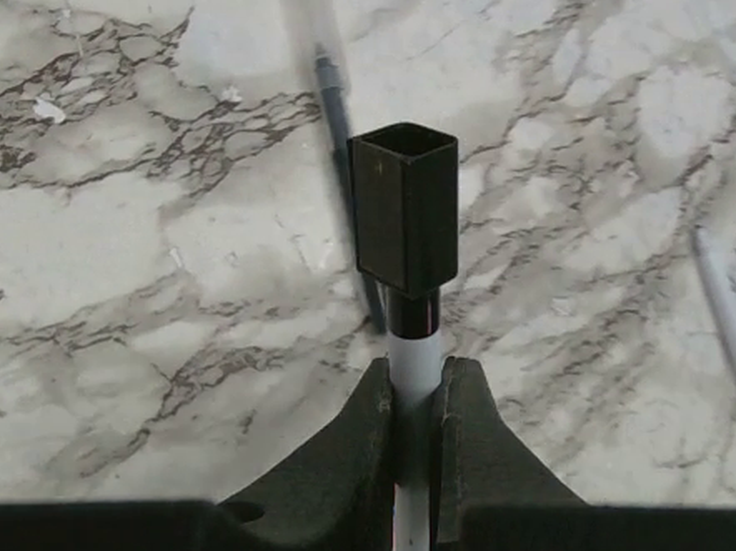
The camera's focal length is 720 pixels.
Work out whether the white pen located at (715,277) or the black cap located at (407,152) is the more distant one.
The white pen.
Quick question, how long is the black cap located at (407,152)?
2.5 cm.
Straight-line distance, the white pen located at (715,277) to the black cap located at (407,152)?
25.7 cm.
